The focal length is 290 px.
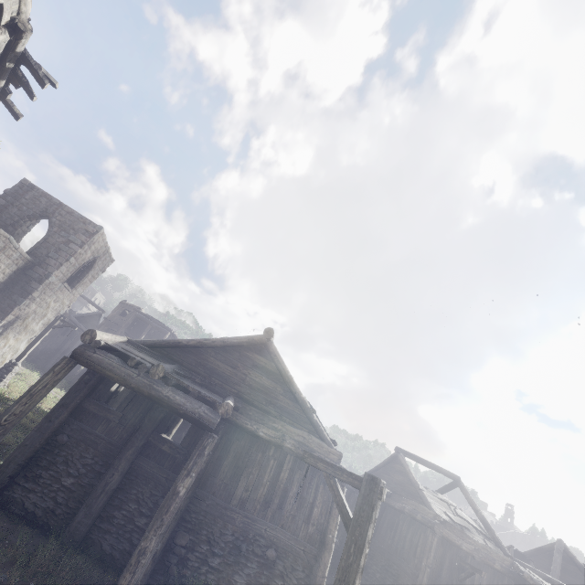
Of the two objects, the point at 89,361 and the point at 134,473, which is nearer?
the point at 89,361

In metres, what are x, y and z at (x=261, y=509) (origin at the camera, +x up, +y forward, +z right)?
(-6.98, 9.40, -0.98)

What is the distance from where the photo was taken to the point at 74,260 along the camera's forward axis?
2080 centimetres

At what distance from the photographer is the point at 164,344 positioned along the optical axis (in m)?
10.9

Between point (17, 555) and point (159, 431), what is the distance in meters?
3.79

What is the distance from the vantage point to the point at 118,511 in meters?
8.55

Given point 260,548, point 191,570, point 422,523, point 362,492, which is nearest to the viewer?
point 362,492

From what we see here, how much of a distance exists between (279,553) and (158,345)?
785cm

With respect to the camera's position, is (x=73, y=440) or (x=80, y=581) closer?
(x=80, y=581)

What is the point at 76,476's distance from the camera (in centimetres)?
870

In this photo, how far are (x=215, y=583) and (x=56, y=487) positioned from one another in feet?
17.6

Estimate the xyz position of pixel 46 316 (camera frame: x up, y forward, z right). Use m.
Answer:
(-1.82, 22.00, -18.53)

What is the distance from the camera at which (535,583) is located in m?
14.6

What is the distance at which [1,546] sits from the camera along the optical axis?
264 inches

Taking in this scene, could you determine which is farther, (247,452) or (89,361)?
(247,452)

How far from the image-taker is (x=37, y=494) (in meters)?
8.37

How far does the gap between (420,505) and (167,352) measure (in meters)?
17.0

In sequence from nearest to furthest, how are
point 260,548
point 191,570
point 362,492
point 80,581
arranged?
point 362,492
point 80,581
point 191,570
point 260,548

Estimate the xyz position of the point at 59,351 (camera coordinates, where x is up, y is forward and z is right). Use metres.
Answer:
(-6.77, 33.59, -26.72)

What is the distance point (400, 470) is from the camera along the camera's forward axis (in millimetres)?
20031

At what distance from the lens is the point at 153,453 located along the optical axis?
9.38m

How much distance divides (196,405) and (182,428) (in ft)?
37.8

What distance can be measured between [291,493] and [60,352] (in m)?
36.9
